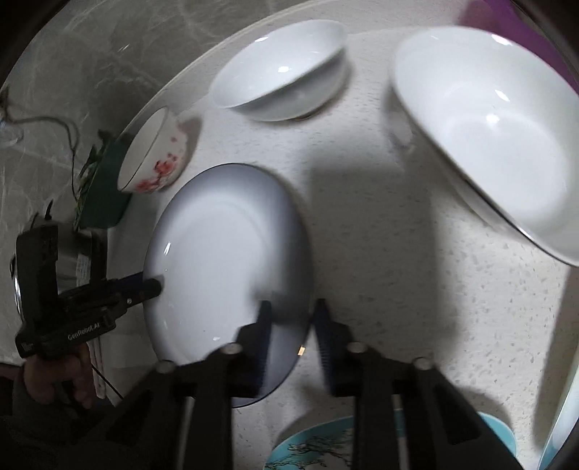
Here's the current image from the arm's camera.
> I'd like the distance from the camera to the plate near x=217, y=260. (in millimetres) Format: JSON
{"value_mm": 178}
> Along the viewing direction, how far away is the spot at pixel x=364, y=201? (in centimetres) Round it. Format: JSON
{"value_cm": 14}
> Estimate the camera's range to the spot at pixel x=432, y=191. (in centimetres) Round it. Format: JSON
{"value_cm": 12}
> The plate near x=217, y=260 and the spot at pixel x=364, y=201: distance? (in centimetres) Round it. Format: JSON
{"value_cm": 12}
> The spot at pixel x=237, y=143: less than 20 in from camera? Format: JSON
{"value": true}
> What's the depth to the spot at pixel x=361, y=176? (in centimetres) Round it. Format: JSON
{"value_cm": 14}
